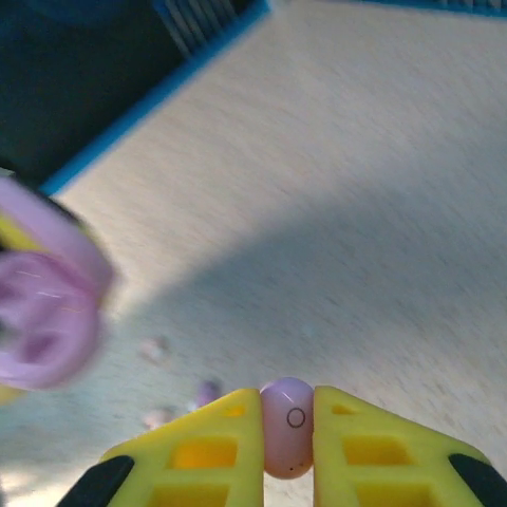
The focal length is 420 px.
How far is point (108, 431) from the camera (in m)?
0.35
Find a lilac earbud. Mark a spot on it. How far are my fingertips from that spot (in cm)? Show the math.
Where the fingertips would meet: pixel (288, 411), depth: about 9.3 cm
Lilac earbud: pixel (286, 396), depth: about 8.8 cm
Ahead = object depth - fingertip depth = 8.8 - 9.3 = -0.5 cm
Right of the fingertips: about 0.0 cm
Down from the fingertips: about -0.5 cm
Straight-line distance = sqrt(ahead^2 + right^2 + down^2) = sqrt((-0.5)^2 + 0.0^2 + (-0.5)^2) = 0.7 cm
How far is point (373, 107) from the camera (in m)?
0.47
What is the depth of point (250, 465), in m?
0.06
